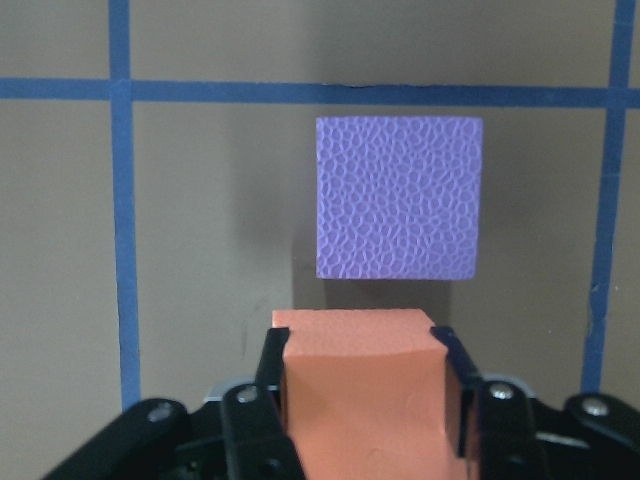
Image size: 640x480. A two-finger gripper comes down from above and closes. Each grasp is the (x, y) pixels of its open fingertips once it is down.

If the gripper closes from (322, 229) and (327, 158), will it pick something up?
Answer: No

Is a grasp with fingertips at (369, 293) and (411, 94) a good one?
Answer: Yes

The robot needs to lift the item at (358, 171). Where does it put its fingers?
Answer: [[293, 195], [483, 195]]

